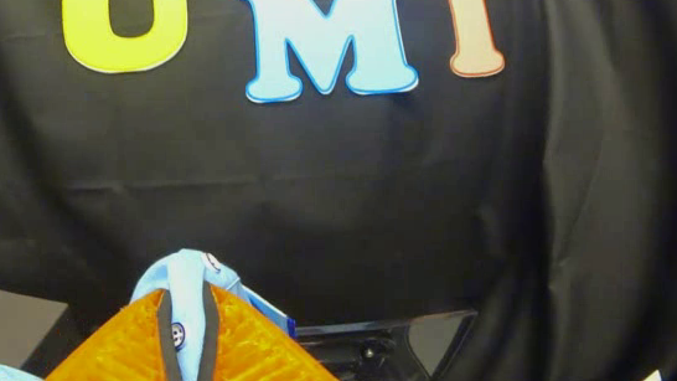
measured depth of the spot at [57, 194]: 0.74 m
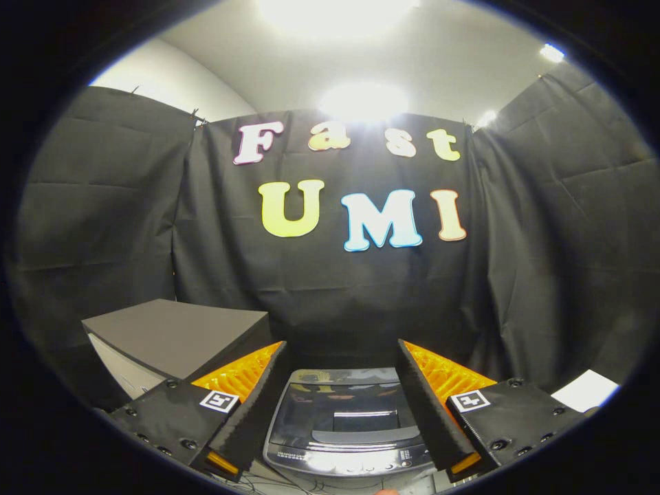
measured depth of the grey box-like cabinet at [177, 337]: 0.29 m
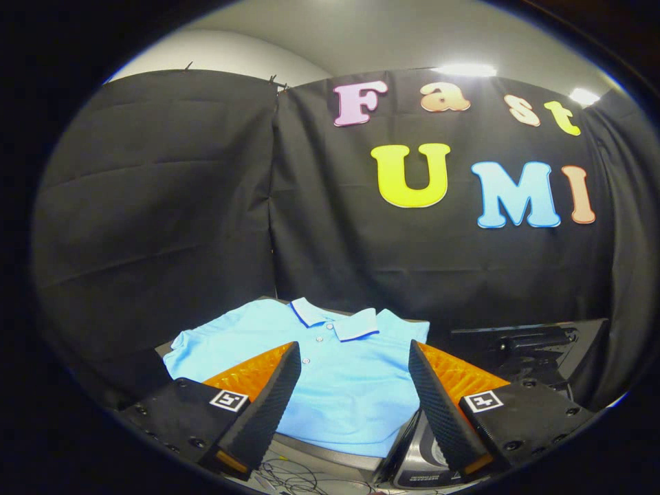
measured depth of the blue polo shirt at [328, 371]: 0.22 m
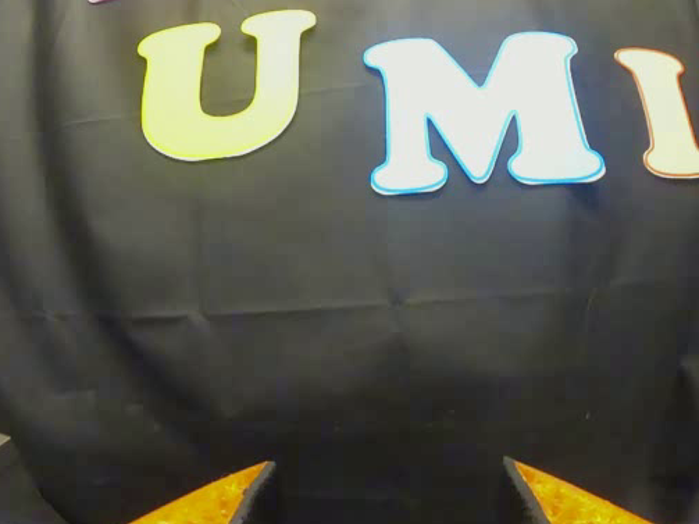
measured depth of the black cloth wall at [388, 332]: 0.66 m
